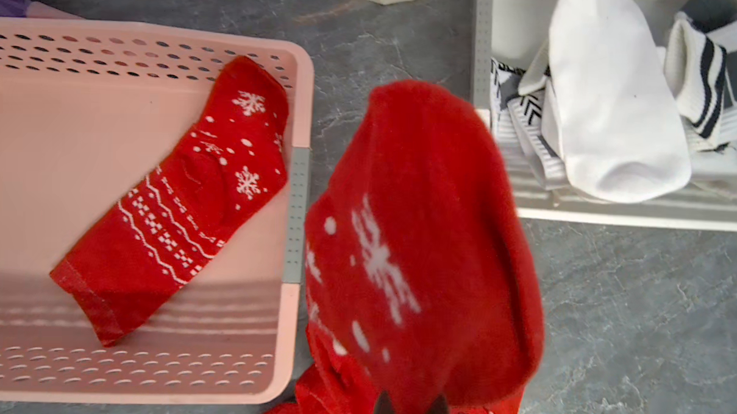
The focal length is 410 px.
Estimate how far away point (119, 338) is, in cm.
31.4
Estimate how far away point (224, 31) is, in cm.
35.4
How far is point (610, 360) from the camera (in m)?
0.341
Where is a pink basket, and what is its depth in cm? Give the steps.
Location: (61, 377)
Opposite edges: (47, 402), (63, 20)
Size in pixels = √((63 - 47)² + (402 - 20)²) = 382 px
True size ≈ 21.7 cm
Distance = focal length × true size / size in pixels = 410 × 21.7 / 382 = 23.3 cm
